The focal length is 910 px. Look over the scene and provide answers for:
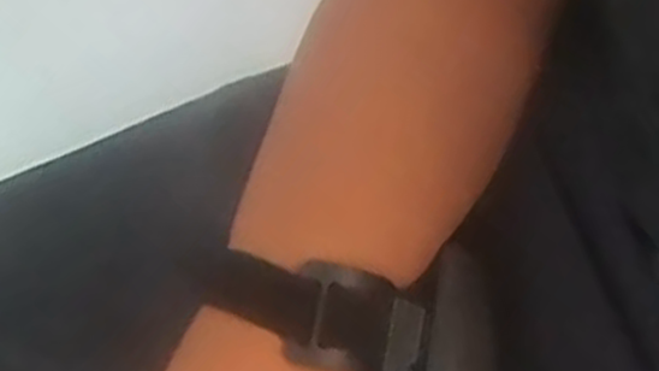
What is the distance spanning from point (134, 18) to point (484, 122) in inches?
14.71

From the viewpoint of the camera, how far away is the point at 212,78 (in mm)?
750

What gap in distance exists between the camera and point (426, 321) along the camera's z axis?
337 millimetres

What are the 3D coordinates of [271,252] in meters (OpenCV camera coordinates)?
(-0.021, 0.024, 0.331)

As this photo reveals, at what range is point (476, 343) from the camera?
33.3cm

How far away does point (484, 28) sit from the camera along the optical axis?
1.127 ft

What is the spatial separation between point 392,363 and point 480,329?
35 millimetres

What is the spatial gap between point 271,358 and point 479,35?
0.142m

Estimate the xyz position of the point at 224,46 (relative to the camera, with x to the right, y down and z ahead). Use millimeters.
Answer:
(-86, -114, 756)

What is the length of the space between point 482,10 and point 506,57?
0.069 feet

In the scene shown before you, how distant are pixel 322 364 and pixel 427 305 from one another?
4.7cm

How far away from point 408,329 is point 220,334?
0.068 meters

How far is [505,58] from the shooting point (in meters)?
0.348

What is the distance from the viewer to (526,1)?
34.4cm

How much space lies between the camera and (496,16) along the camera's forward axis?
34.3 cm

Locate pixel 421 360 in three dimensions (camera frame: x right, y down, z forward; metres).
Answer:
(0.034, 0.064, 0.334)

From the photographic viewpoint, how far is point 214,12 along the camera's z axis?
2.372 ft

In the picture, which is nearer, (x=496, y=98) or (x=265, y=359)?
(x=265, y=359)

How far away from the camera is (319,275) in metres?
0.324
